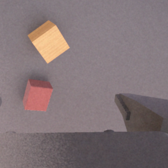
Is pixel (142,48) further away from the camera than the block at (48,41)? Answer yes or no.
yes
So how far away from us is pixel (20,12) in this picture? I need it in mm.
296 millimetres
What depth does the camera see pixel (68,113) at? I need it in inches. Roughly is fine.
18 inches
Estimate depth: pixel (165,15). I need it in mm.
428 millimetres
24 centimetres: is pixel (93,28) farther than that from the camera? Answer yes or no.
yes
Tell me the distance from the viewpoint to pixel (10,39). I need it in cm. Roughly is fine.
31 centimetres
